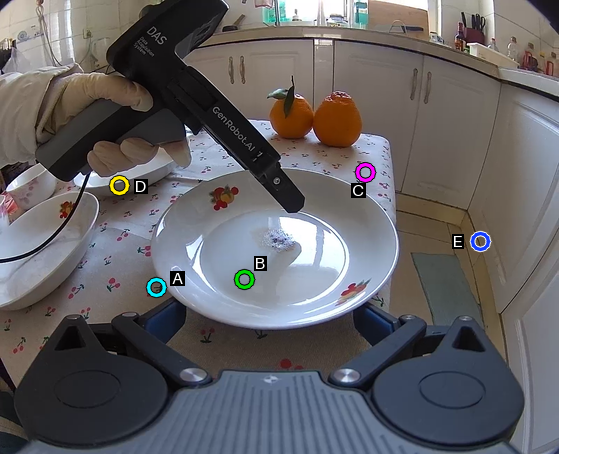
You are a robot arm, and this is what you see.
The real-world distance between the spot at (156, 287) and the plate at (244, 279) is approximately seventy-five millimetres.
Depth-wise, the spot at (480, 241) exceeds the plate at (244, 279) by six hundred eighty-seven millimetres.
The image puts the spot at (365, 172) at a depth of three hundred twenty-five millimetres.
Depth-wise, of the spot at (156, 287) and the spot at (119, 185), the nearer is the spot at (156, 287).
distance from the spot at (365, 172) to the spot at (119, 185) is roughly three hundred ten millimetres
